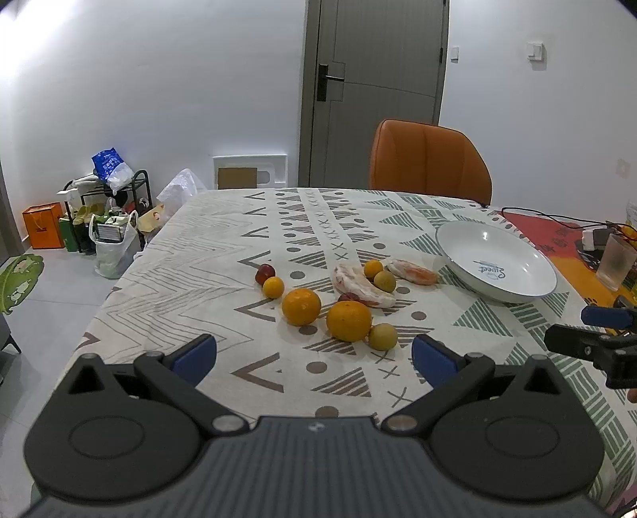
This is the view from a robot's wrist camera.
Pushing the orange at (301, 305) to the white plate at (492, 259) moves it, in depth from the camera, farther
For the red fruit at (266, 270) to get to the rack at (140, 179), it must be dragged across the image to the left.
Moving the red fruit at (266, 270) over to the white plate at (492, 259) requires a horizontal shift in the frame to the right.
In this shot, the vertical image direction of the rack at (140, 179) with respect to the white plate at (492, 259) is up.
